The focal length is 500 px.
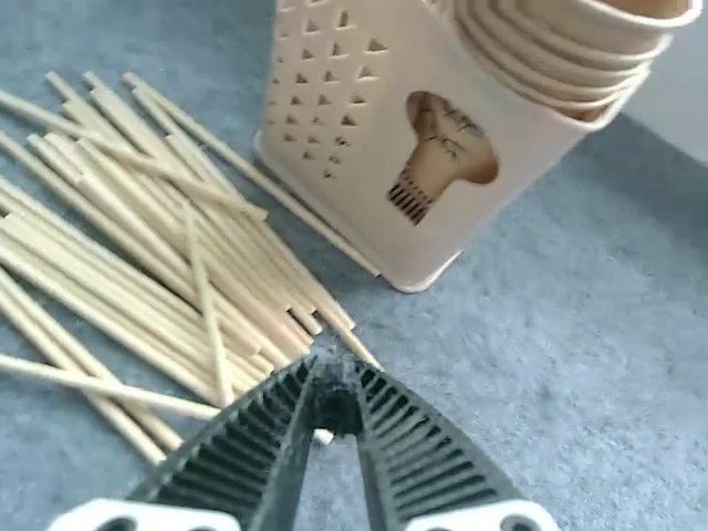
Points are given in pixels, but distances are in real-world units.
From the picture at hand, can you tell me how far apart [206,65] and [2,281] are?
17.5 centimetres

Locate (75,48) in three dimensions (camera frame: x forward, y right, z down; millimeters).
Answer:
(296, -173, -129)

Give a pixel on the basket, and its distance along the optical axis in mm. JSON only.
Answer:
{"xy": [354, 133], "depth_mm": 239}

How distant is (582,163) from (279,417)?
37.2 centimetres

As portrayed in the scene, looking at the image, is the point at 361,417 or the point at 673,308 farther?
the point at 673,308

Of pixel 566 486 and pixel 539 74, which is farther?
pixel 566 486

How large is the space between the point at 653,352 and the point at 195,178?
31.9cm

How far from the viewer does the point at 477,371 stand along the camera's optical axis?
294 mm

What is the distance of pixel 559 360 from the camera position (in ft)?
1.038

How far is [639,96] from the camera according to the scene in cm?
44.7

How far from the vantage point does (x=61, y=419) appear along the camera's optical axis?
0.220 m

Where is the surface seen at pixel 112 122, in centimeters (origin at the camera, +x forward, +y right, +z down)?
(28.4, -14.4, -8.2)

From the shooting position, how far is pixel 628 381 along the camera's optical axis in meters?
0.328

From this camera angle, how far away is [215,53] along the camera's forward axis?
32.8cm

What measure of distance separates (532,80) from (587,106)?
21 millimetres

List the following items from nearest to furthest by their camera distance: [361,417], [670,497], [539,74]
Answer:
[361,417] → [539,74] → [670,497]

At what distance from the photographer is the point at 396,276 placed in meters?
0.297

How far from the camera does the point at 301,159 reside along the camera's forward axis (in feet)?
0.937
